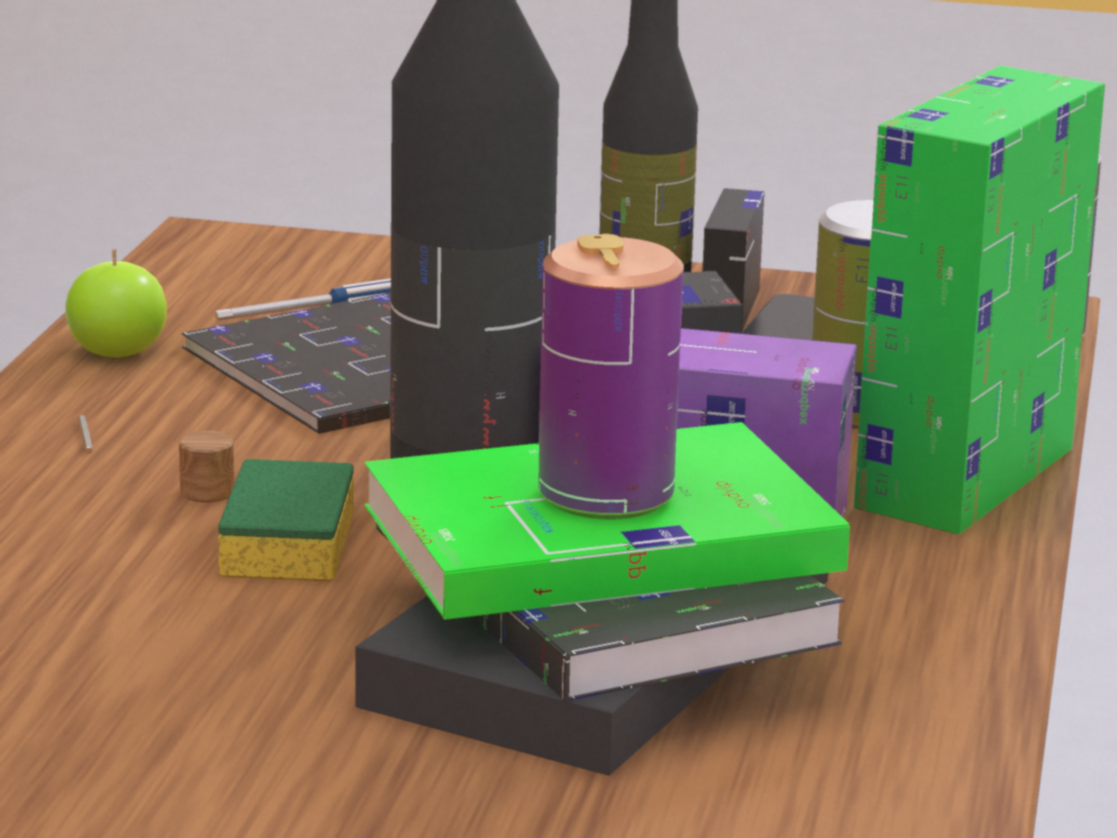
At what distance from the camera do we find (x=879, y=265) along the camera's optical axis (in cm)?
162.9

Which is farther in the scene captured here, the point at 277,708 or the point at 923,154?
the point at 923,154

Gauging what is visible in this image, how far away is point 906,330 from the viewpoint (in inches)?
64.26

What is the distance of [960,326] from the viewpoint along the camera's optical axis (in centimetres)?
161.4

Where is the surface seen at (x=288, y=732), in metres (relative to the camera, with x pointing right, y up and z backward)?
(-0.125, -0.145, -1.420)

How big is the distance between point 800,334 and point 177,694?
0.602m

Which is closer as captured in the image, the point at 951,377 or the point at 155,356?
the point at 951,377

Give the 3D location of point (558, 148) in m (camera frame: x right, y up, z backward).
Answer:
(0.001, 0.459, -5.213)

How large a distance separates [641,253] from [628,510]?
4.79 inches

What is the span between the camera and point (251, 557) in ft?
5.161

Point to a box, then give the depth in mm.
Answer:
[975, 294], 1603 mm

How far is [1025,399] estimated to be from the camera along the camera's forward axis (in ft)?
5.552

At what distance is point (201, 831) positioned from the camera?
133.1 centimetres

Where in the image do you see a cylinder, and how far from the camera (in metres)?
[206, 466], 1.662 metres

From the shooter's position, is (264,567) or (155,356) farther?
(155,356)

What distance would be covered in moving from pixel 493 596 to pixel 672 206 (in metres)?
0.563

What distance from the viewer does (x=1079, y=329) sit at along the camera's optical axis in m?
1.740

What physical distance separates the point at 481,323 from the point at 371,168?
349.6 centimetres

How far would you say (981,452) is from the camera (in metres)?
1.654
